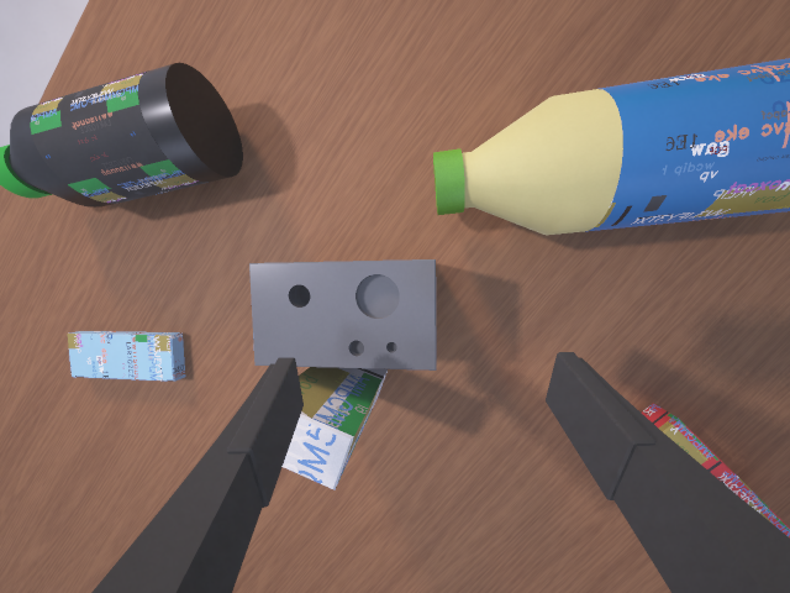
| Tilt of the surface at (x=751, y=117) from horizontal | 2 degrees |
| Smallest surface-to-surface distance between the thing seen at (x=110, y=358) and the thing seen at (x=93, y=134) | 3 inches |
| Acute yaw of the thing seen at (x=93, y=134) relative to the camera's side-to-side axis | 9 degrees |
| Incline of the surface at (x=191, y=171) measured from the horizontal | 73 degrees |
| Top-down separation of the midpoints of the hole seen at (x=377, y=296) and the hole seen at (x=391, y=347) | 1 inch |
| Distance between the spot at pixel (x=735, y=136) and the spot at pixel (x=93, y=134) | 11 inches |
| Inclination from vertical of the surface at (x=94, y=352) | 90 degrees |
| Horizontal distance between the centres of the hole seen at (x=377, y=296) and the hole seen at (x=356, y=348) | 1 inch |
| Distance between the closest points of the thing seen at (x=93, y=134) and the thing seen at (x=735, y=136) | 5 inches |
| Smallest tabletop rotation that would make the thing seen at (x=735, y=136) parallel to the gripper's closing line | 4 degrees |
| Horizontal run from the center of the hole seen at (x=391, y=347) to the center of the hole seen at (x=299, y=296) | 2 inches |
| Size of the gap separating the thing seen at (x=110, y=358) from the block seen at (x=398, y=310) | 4 inches |
